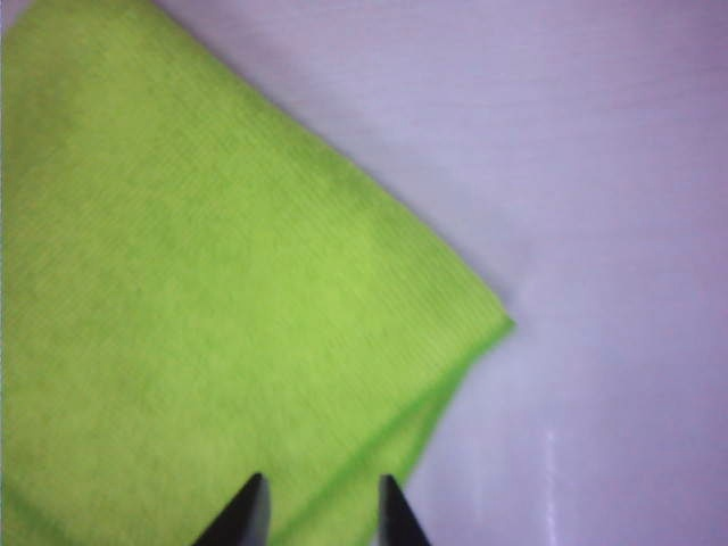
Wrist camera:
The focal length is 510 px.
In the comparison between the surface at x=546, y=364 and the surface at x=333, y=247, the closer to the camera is the surface at x=333, y=247.
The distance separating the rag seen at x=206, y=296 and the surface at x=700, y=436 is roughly 0.18 m.
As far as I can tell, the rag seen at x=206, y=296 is 0.15 m from the camera.
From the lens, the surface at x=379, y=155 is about 0.17 m away.
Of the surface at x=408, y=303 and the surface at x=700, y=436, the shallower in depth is the surface at x=408, y=303.
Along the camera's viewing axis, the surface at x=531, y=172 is 0.18 m out.
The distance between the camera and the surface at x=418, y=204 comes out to 0.17 m.
